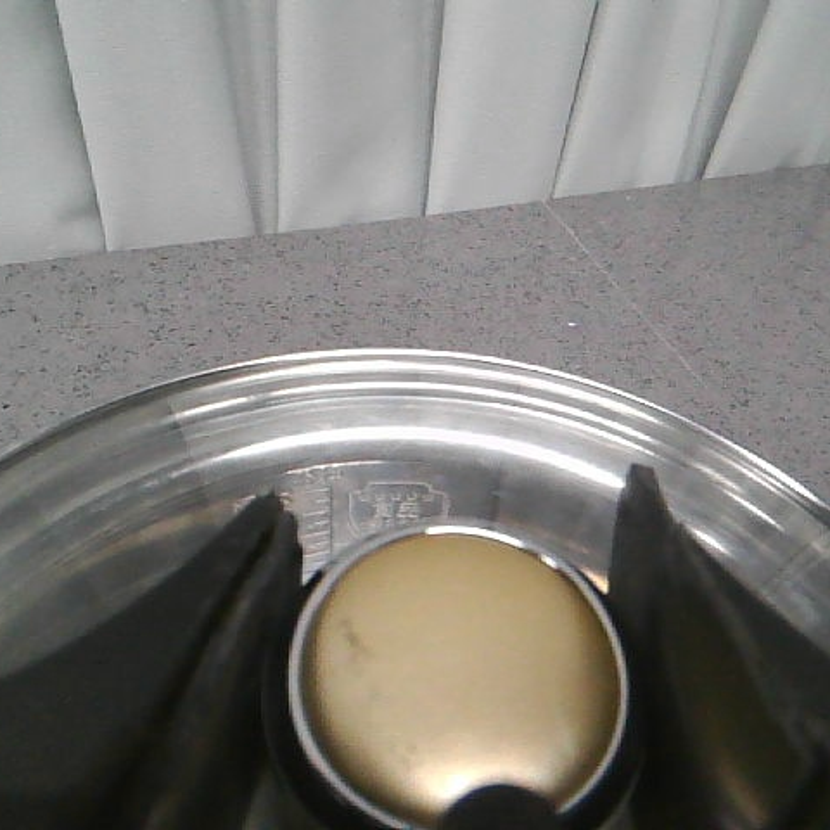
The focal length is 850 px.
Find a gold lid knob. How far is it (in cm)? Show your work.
Position in the image: (455, 666)
Opposite edges: (293, 696), (620, 650)
Apparent size = √((620 − 293)² + (696 − 650)²) = 330 px
Real size ≈ 3.8 cm
Depth = focal length × real size ÷ apparent size = 850 × 3.8 ÷ 330 = 9.8 cm
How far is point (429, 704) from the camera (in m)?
0.09
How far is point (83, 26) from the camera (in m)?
0.38
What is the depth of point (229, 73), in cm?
43.3
